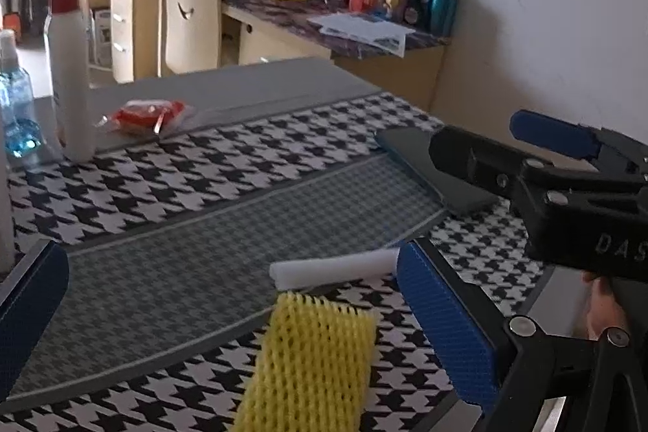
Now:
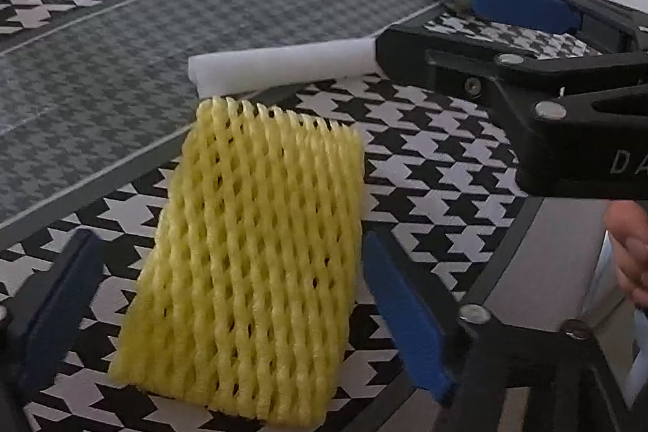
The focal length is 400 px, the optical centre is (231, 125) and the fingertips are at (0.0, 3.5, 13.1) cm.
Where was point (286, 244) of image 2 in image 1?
[328, 377]
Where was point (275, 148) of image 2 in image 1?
[324, 324]
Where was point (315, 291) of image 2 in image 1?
[342, 401]
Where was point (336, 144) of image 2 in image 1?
[359, 322]
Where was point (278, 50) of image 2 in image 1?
[328, 260]
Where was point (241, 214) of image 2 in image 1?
[304, 359]
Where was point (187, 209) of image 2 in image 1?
[274, 356]
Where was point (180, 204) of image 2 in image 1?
[269, 353]
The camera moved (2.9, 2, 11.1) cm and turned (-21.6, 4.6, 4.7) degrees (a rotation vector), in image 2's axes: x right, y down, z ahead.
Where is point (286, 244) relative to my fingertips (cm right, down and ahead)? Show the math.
Match in image 1: (328, 377)
Lens distortion: too large to triangulate
Depth ~ 12.0 cm
Right of the camera = (x - centre x) * depth / focal length = (286 - 231) * 12.0 / 400 = 1.6 cm
Down from the camera = (y - centre y) * depth / focal length = (244 - 125) * 12.0 / 400 = 3.6 cm
Offset = (right, down, depth) - fingertips = (1.6, 3.6, 12.0) - (0.0, 3.5, 13.1) = (1.6, 0.1, -1.1) cm
Between the fingers? yes
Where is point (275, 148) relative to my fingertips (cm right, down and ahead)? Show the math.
Match in image 1: (324, 324)
Lens distortion: too large to triangulate
Depth ~ 14.4 cm
Right of the camera = (x - centre x) * depth / focal length = (275 - 231) * 14.4 / 400 = 1.6 cm
Down from the camera = (y - centre y) * depth / focal length = (148 - 125) * 14.4 / 400 = 0.8 cm
Offset = (right, down, depth) - fingertips = (1.6, 0.8, 14.4) - (0.0, 3.5, 13.1) = (1.6, -2.7, 1.3) cm
Between the fingers? no
